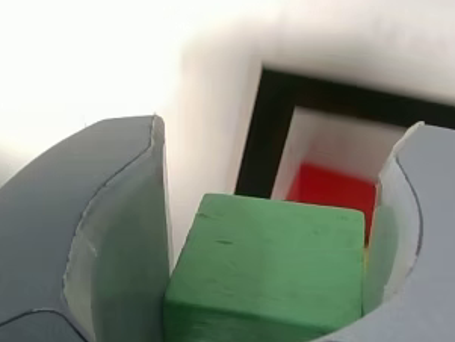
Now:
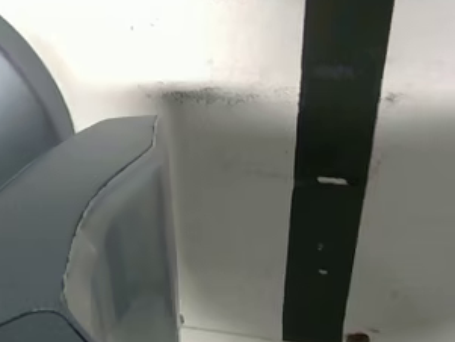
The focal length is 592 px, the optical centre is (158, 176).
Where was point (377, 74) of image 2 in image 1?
out of view
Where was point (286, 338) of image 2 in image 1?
out of view
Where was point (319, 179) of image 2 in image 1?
out of view
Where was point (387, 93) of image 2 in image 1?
out of view
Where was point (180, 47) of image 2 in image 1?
out of view
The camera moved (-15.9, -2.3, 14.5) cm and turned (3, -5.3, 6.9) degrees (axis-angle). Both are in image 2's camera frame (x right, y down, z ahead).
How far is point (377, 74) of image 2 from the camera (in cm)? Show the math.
Same point in image 1: out of view, so can't triangulate
Depth ≈ 14.6 cm
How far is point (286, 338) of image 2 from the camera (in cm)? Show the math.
Same point in image 1: out of view, so can't triangulate
Depth ≈ 20.5 cm
